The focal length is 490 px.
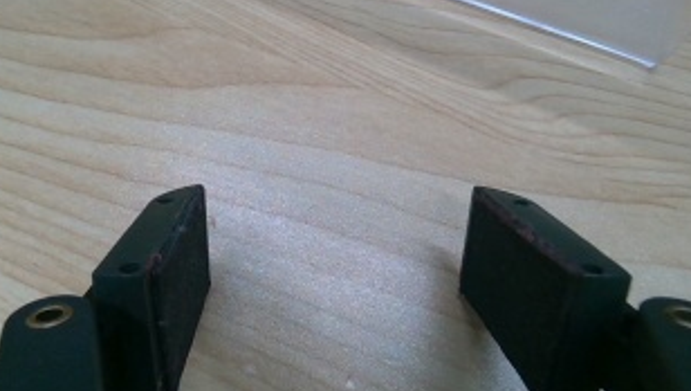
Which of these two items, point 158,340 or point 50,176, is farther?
point 50,176

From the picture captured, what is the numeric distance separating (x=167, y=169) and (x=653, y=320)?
0.108m

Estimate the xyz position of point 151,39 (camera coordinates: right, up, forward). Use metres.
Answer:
(-0.061, 0.049, 0.148)

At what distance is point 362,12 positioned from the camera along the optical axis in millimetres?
161

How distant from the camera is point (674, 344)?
63 mm

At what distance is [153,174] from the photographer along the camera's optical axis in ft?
0.410

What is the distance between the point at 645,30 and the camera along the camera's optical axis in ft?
0.506

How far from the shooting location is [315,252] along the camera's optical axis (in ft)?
0.389

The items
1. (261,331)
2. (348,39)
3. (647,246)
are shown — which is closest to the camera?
(261,331)

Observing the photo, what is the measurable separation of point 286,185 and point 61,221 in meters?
0.058

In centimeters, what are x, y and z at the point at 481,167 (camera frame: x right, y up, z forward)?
(3.6, 0.7, 13.5)

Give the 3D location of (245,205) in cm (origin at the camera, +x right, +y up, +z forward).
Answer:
(-2.6, -0.3, 12.3)

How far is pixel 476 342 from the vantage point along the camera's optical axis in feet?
0.366

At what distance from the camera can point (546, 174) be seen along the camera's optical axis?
0.447 feet

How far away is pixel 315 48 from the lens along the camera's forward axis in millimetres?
152

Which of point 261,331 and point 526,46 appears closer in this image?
point 261,331

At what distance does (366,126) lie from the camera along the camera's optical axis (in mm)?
139

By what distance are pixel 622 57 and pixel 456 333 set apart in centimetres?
10.7

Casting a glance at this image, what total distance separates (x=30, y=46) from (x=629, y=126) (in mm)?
180

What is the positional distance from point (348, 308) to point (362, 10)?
0.325 feet

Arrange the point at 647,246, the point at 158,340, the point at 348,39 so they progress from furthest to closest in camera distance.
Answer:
1. the point at 348,39
2. the point at 647,246
3. the point at 158,340

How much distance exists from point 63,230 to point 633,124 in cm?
15.8

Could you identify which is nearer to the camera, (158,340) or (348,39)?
(158,340)
